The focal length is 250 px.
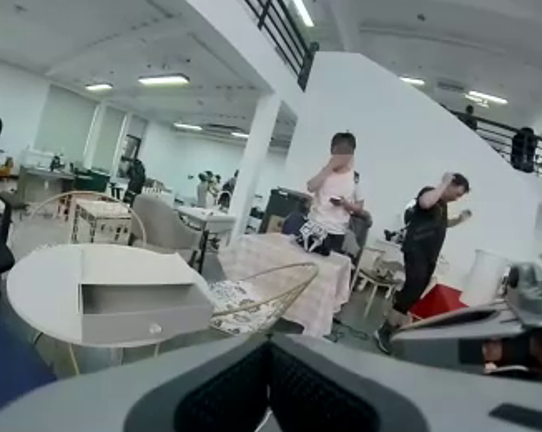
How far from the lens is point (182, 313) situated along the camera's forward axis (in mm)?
424

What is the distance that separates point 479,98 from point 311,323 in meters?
8.85

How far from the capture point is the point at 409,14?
169.17 inches

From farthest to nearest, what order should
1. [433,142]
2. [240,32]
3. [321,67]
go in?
[321,67] > [433,142] > [240,32]

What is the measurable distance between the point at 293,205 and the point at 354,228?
83.3cm

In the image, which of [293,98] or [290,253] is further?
[293,98]

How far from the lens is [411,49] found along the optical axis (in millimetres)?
5404

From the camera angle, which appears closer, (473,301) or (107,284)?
(107,284)

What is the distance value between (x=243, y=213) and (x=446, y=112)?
3.47 metres

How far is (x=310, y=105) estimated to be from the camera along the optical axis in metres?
4.03

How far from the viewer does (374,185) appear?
3575mm

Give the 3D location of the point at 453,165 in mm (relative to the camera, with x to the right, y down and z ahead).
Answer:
(2684, -743, 3208)

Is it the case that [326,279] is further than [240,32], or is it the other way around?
[240,32]

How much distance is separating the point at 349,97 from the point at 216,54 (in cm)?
218.3

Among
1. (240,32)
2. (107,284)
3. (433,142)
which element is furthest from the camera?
(433,142)

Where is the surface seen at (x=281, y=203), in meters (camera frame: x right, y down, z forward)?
(0.144, -0.167, 3.334)

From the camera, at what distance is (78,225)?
1841mm

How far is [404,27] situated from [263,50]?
463.7cm

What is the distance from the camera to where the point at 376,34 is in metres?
5.33

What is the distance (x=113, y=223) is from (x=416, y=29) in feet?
23.46

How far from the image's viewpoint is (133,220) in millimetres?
1347

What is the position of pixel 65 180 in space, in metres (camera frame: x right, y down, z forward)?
(-3.265, -0.565, 3.313)

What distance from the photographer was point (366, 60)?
3.71 meters
